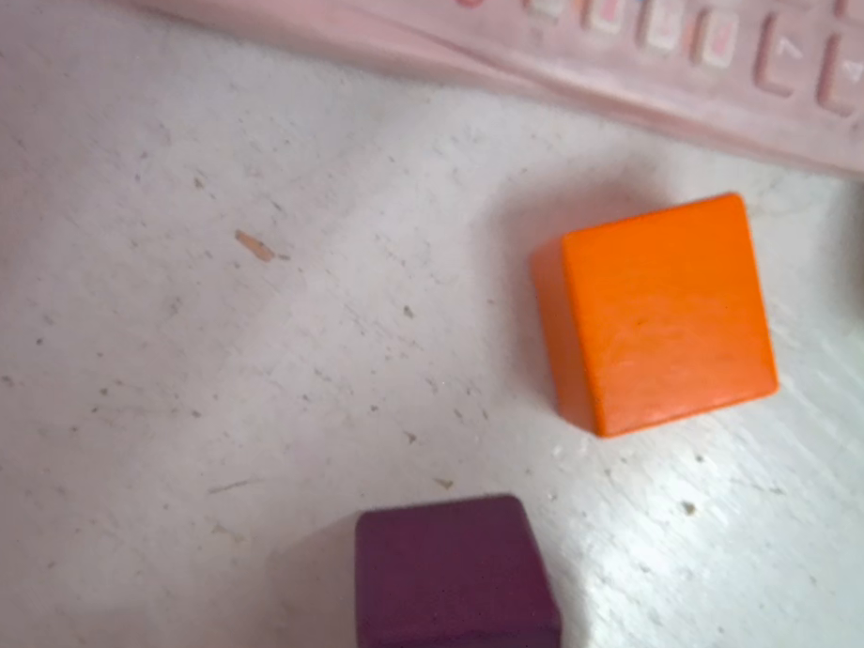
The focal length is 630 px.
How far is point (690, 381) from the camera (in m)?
0.09
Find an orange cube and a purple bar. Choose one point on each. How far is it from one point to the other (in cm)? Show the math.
Orange cube: at (650, 286), depth ≈ 9.1 cm
Purple bar: at (455, 599), depth ≈ 9.2 cm
Difference across the image ≈ 5.1 cm
Depth difference = 9.2 - 9.1 = 0.1 cm
Total distance = √(difference across the image² + depth difference²) = √(5.1² + 0.1²) = 5.1 cm
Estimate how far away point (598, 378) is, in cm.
9.1
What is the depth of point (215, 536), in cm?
10.7
